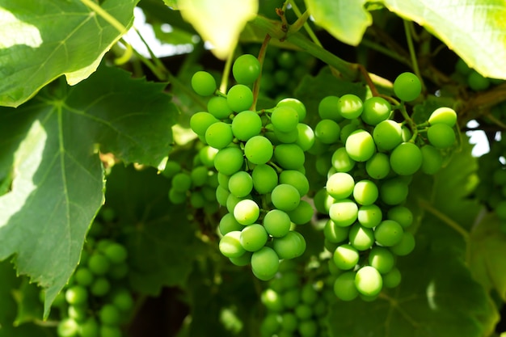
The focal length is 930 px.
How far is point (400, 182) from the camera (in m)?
0.51
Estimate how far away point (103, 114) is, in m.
0.61
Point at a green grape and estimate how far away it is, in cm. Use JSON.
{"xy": [265, 263], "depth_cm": 46.7}
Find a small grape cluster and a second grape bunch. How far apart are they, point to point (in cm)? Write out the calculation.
Small grape cluster: pixel (373, 183), depth ≈ 50.7 cm
Second grape bunch: pixel (256, 169), depth ≈ 48.4 cm
Gap in the image plane ≈ 6.4 cm
Depth gap = 50.7 − 48.4 = 2.3 cm
Distance = √(gap in the image plane² + depth gap²) = √(6.4² + 2.3²) = 6.8 cm
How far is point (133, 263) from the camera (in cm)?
72.9
